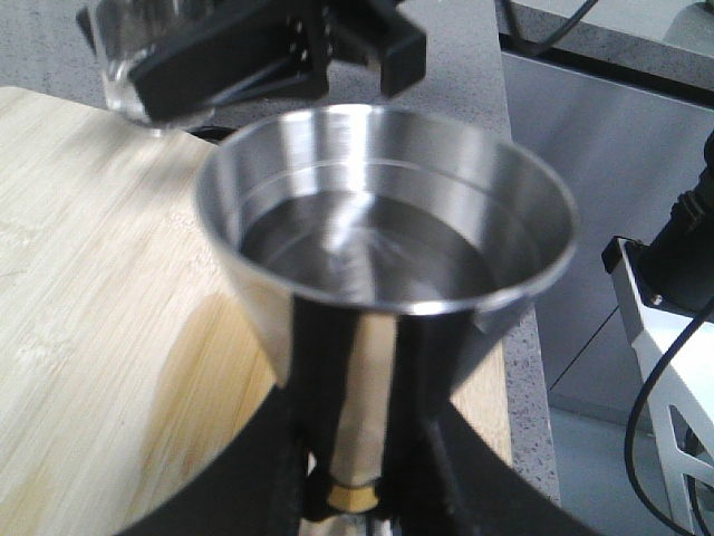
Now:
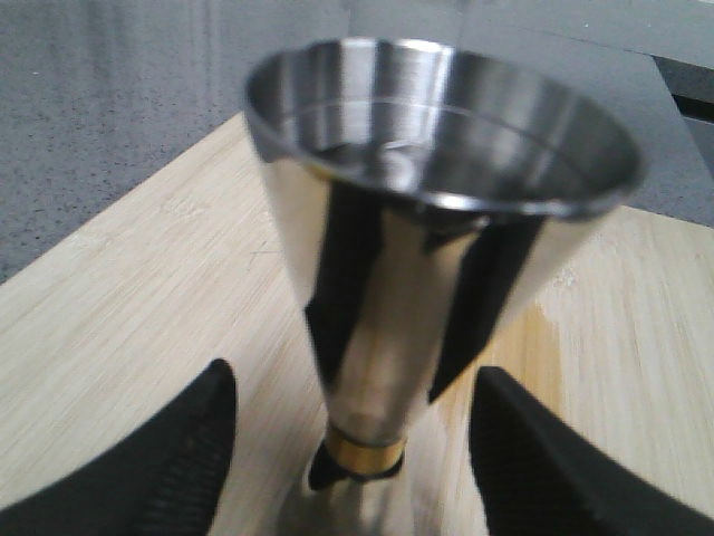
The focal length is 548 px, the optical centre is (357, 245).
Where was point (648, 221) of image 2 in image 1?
hidden
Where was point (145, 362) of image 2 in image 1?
out of view
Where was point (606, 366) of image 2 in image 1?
hidden
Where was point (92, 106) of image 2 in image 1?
out of view
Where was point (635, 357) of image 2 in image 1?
hidden
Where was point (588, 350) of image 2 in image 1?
hidden
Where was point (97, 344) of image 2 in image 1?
out of view
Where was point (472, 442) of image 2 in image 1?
on the gripper
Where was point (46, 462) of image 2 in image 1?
out of view
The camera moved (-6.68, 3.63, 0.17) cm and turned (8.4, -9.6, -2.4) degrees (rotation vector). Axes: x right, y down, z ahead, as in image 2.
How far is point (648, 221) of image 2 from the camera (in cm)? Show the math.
Same point in image 1: hidden, so can't triangulate
Depth by eye ≈ 29.3 cm
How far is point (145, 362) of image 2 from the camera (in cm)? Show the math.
Same point in image 1: out of view, so can't triangulate
Depth by eye ≈ 17.2 cm
